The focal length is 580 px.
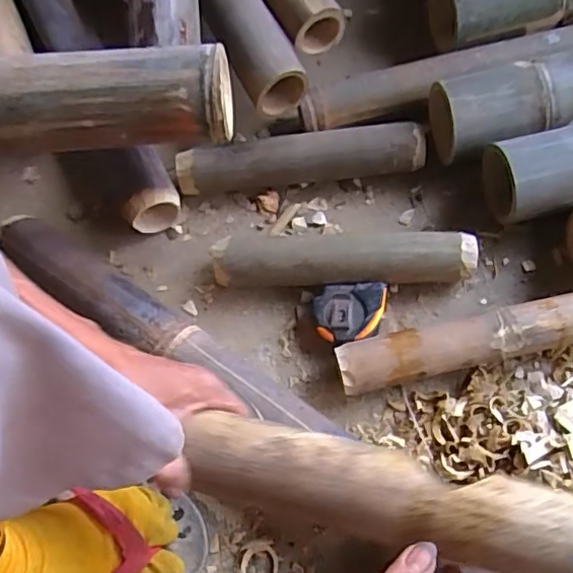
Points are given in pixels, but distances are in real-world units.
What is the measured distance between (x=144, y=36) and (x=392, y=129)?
239 mm

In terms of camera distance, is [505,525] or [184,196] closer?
[505,525]

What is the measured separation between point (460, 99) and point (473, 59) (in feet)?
0.246

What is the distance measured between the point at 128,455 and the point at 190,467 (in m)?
0.100

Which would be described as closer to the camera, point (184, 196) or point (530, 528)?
point (530, 528)

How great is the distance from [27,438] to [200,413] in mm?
171

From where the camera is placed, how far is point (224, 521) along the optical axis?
0.521 m

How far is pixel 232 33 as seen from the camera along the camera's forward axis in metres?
0.580

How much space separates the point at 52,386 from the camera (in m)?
0.207

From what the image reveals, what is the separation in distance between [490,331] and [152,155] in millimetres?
368

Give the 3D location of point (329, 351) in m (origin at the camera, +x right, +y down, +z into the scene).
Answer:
(0.043, 0.065, 0.566)

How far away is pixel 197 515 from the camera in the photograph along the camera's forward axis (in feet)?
1.698

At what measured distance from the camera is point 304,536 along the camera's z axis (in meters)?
0.510

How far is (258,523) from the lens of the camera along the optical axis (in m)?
0.519

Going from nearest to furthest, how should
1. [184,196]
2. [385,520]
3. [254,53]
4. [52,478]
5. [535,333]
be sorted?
[52,478] < [385,520] < [535,333] < [254,53] < [184,196]

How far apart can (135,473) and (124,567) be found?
223 millimetres

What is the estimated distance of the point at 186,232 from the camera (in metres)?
0.633

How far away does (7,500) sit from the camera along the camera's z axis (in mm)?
295

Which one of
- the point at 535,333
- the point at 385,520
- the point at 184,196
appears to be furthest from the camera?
the point at 184,196

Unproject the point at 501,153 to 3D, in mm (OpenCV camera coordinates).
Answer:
(204, -123, 551)

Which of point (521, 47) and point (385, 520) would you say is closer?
point (385, 520)

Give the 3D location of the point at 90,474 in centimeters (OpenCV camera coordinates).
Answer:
(-9.8, 9.6, 29.6)

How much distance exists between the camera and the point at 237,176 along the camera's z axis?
613 mm
